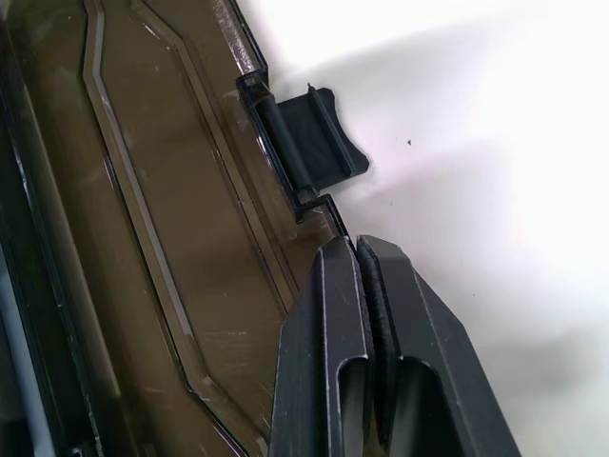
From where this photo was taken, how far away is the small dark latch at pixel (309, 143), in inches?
4.7 inches
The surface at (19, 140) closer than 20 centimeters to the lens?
yes
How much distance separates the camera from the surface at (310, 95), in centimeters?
12.6 centimeters
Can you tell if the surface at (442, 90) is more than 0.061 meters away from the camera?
yes
